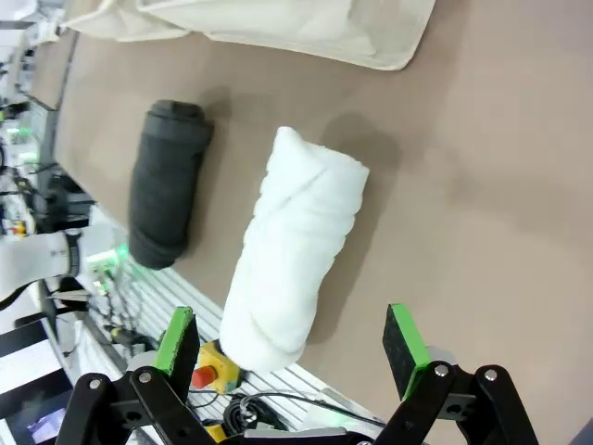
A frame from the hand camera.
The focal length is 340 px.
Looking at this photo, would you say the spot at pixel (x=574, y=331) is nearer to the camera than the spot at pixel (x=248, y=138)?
yep
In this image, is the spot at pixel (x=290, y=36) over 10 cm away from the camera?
yep
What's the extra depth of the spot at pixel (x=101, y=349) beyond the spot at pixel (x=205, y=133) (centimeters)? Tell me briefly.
It's 54.0 cm farther away.
